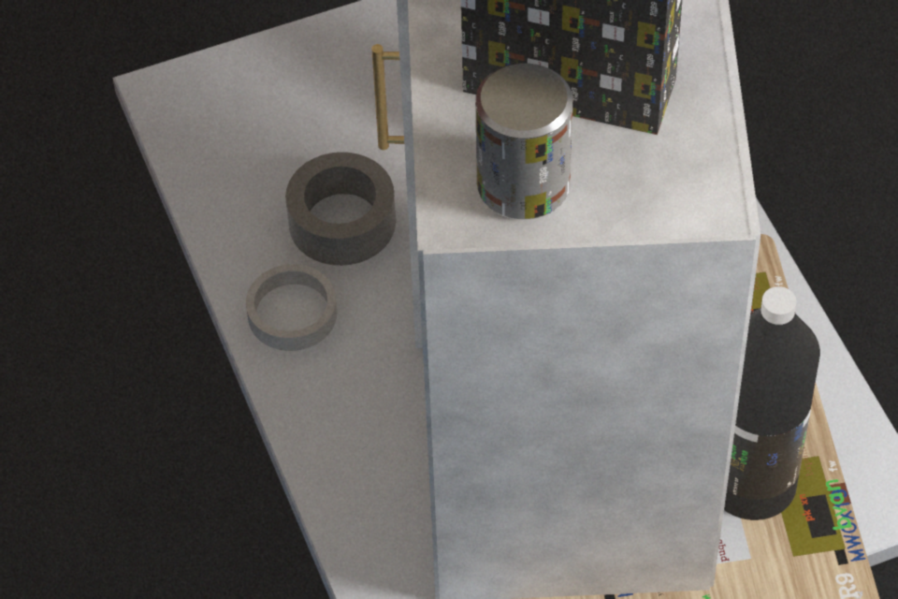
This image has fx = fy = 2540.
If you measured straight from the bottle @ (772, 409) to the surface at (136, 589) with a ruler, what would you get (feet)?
3.8
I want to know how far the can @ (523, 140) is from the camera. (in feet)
6.3
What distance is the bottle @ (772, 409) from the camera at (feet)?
7.6
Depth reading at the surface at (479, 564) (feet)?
7.8
